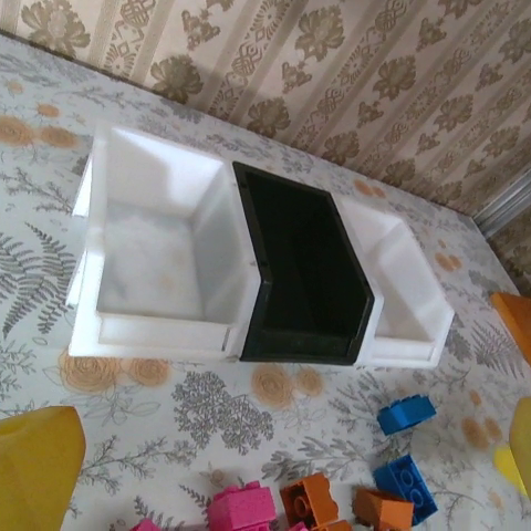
Input: To push the stray blue brick at column 408, row 412 off the nearer of the photo's left and right edges, which side of it do I poke, right or left?
Output: left
Input: Cropping away the half of the image with the stray blue brick at column 408, row 412, which half would be kept, left or right?
Output: left
